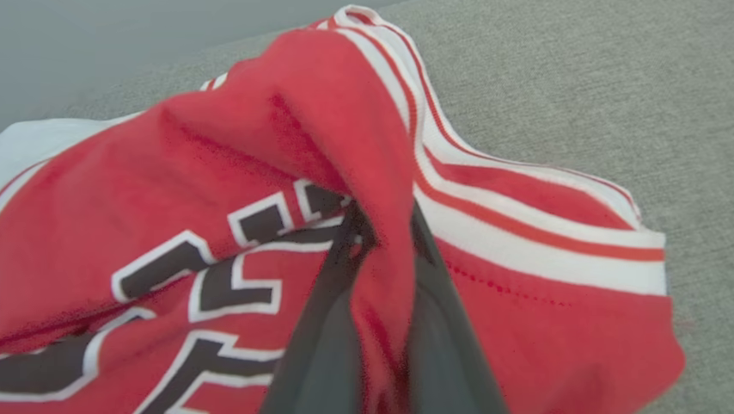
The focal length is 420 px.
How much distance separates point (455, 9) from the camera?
0.185 metres

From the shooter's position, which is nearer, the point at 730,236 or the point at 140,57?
the point at 730,236

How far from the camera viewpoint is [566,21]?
6.93 inches

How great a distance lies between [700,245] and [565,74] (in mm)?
78

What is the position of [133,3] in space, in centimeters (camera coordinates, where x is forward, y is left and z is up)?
(40.1, 23.3, 20.3)

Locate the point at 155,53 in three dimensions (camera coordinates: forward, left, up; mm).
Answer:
(459, 238, 173)

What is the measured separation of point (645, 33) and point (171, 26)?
440 millimetres

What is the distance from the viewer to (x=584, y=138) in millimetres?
149

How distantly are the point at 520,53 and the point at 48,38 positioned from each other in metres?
0.466

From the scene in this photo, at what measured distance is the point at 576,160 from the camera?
0.477 feet

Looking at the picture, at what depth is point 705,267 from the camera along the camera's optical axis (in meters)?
0.127

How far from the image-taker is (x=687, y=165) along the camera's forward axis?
0.464ft

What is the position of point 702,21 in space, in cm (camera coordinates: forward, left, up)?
(16.8, -14.4, 7.9)

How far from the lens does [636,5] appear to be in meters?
0.176

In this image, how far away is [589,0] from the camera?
18.1 cm

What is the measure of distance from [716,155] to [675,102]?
0.025 m

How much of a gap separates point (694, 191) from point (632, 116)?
34 millimetres

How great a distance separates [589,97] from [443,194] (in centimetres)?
8.0

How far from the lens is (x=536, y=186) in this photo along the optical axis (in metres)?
0.123
